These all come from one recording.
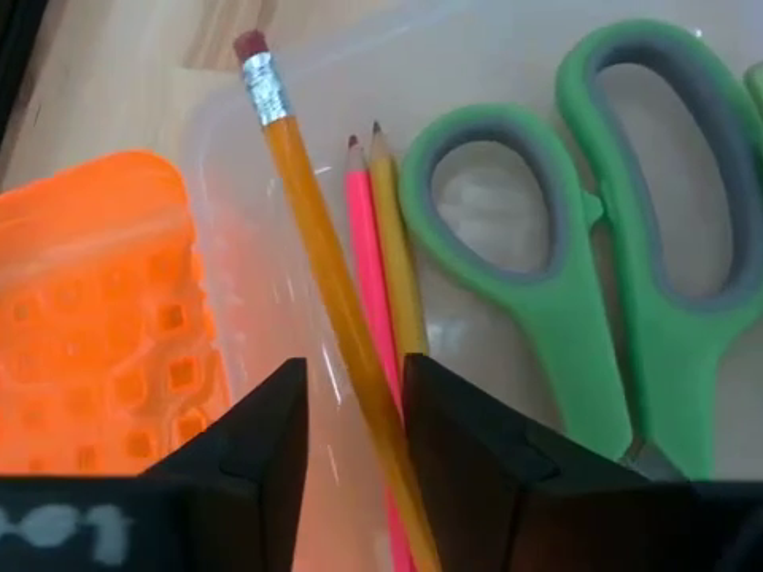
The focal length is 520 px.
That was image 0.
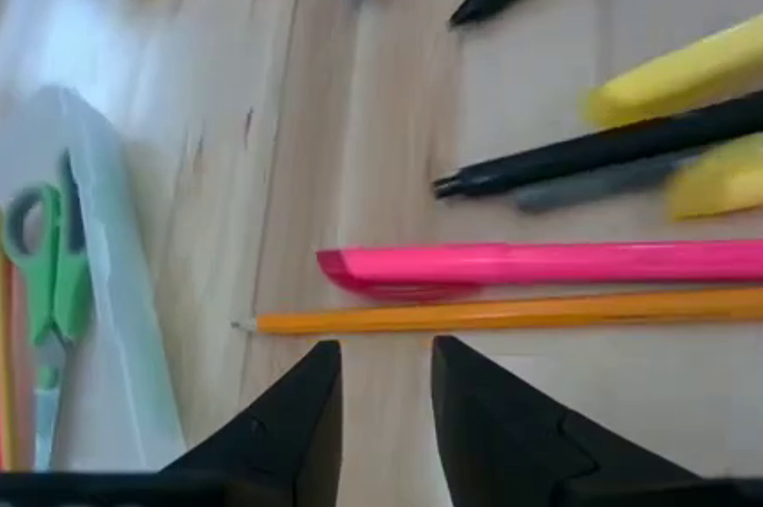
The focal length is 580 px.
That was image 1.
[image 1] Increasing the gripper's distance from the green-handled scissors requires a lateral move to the right.
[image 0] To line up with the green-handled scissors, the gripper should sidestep right.
